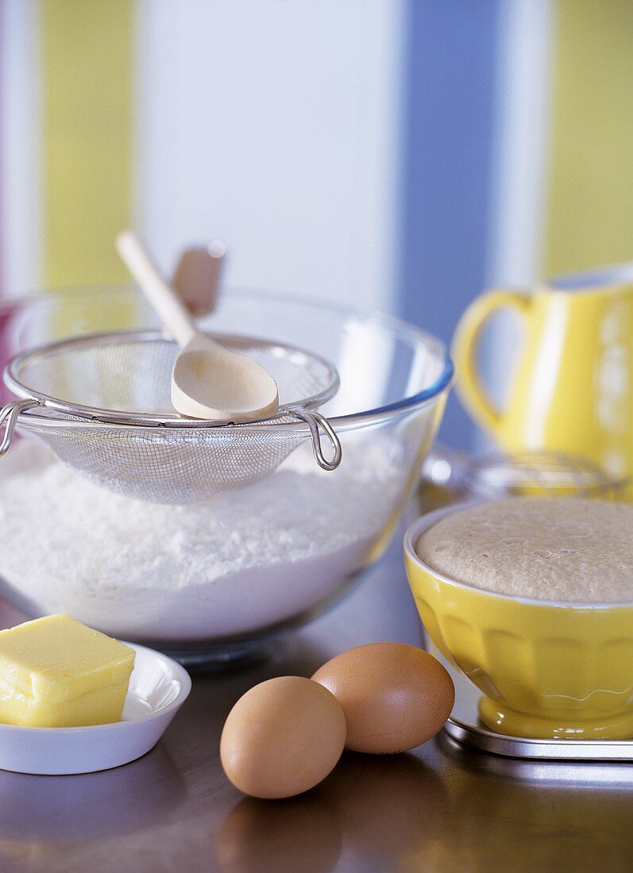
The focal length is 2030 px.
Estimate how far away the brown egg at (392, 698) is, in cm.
78.4
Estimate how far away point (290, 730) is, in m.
0.75
